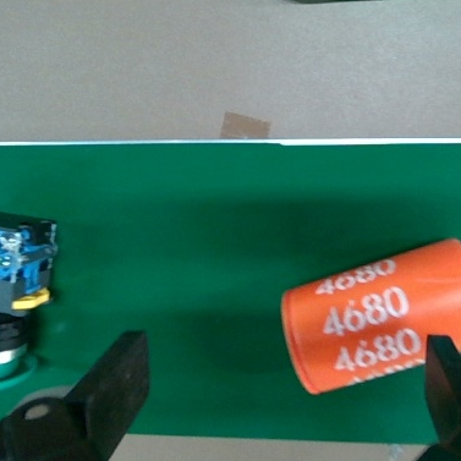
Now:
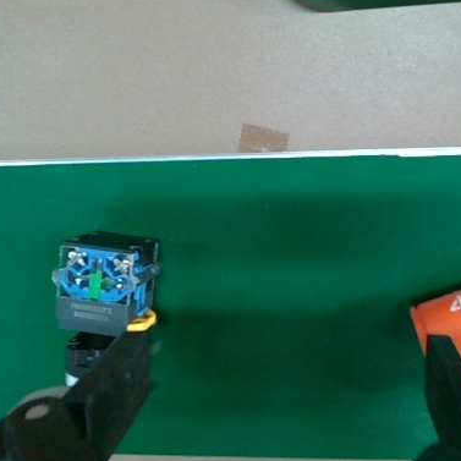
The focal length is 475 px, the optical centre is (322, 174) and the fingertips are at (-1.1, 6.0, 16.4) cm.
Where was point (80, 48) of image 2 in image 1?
[66, 33]
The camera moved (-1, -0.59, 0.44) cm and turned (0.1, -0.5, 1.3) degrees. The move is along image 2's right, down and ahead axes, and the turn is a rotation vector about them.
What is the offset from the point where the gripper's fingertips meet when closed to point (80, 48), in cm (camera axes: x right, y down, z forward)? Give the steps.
In image 1: (66, 33)
Lens distortion: small
Without the rotation = (66, 33) rotated by (-0.1, 0.5, -1.3) degrees = (68, 40)
Shift in x = 68 - 80 = -12 px
Pixels from centre = 68 - 322 = -254 px
Depth = (focal length * move right - pixels from centre * move ahead) / shift = (475 * (-1) - (-254) * 0.44) / (-12) = (-475 - (-111.76)) / (-12) = -363.24 / (-12) = 30.3 cm
Right of the camera ~ -15.7 cm
Down from the camera ~ -8.1 cm
From the fingertips = (right, down, depth) - fingertips = (-15.7, -8.1, 30.3) - (-1.1, 6.0, 16.4) = (-14.6, -14.1, 13.9) cm
Is that point where the fingertips would close? no
